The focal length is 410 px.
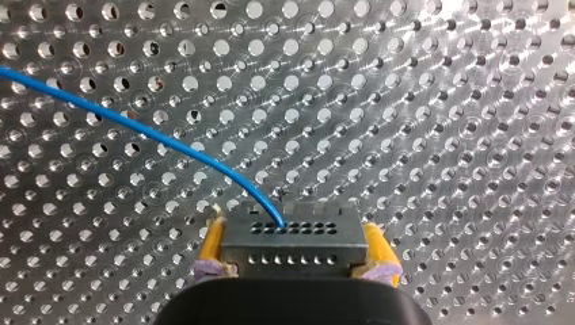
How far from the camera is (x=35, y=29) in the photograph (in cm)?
23.0

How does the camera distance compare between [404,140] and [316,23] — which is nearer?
[316,23]

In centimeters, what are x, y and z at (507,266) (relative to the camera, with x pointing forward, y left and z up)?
(29.1, -15.5, -6.6)

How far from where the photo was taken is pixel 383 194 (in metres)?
0.27

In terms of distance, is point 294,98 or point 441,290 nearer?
point 294,98

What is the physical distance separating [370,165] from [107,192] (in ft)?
0.56

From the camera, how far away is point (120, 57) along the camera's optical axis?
0.776 feet

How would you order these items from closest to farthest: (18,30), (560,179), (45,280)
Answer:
(18,30), (560,179), (45,280)

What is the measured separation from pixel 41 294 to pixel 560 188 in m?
0.36

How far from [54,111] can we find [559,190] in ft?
1.06

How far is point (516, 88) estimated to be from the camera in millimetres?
247

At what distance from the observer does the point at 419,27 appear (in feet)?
0.77

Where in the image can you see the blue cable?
[156, 134]

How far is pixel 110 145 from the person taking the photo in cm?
25.5

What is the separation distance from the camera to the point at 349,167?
263 millimetres

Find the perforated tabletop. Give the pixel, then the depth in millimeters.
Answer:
(440, 102), 249 millimeters

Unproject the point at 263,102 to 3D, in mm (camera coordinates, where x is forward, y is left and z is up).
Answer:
(247, 15, 43)

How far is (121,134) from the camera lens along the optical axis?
253mm

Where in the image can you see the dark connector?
[292, 234]

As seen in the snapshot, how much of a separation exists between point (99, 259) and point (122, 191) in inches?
2.17
